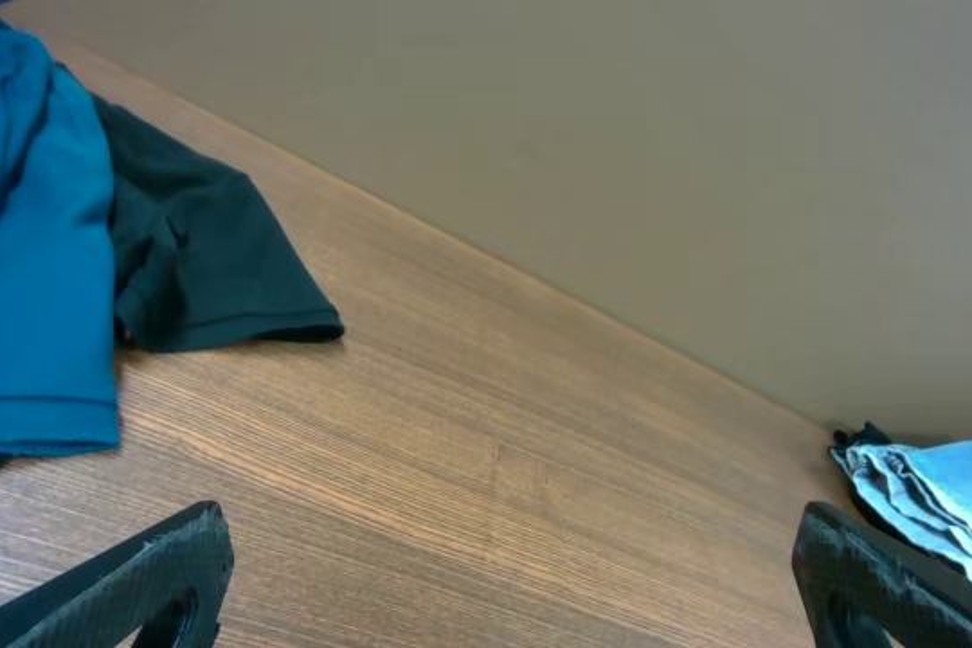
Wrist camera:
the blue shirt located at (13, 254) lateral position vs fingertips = left by 9.4 in
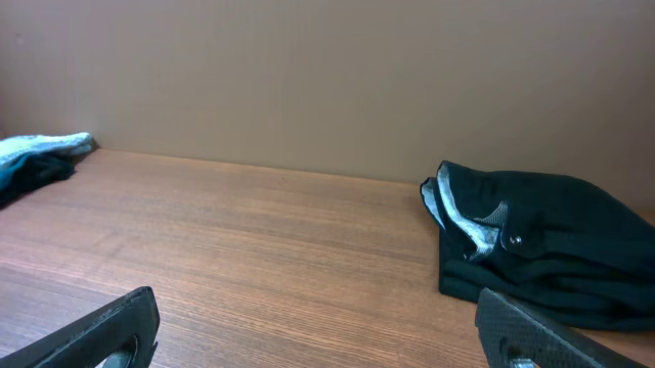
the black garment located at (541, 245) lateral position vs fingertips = right by 9.5 in
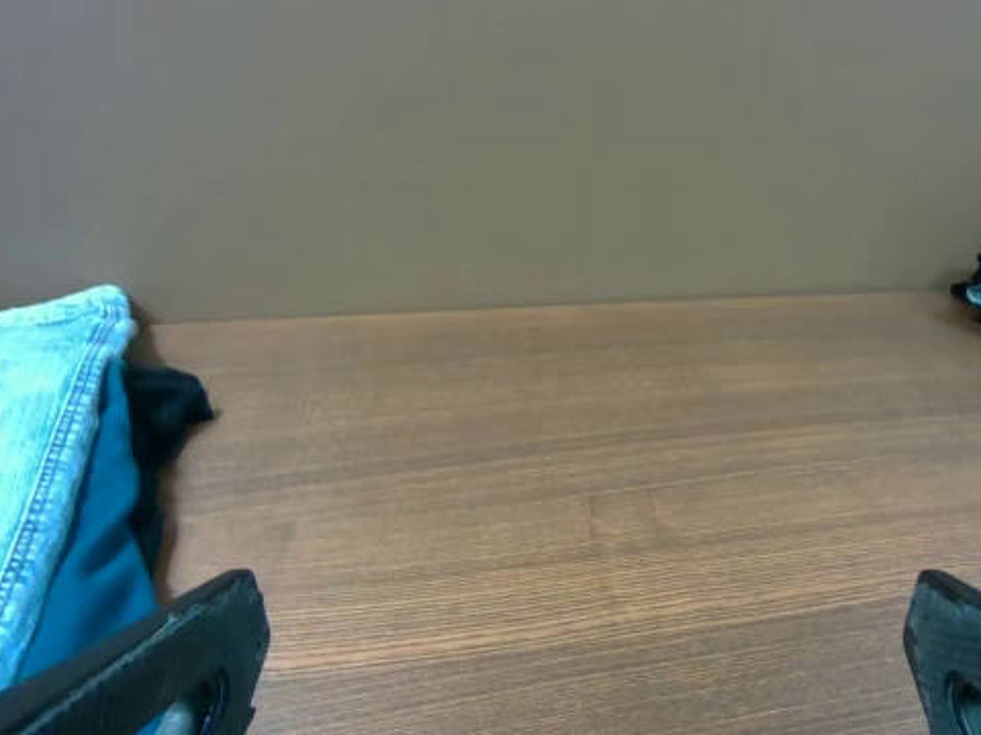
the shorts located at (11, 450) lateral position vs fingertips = left by 11.3 in
